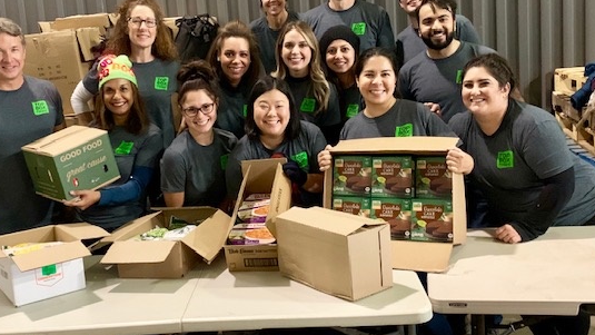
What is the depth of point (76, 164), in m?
2.457
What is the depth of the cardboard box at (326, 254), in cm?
198.2
